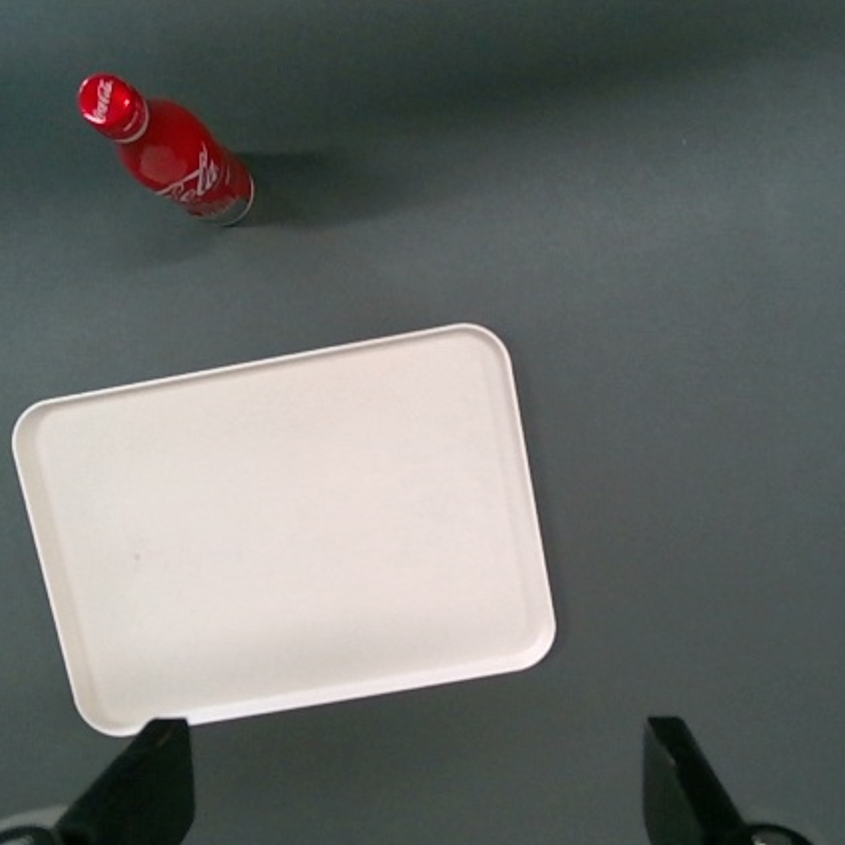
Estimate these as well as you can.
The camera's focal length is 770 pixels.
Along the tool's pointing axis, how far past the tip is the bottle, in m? Approx. 0.305 m.
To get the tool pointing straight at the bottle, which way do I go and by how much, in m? Approximately 0.157 m left and 0.197 m up.
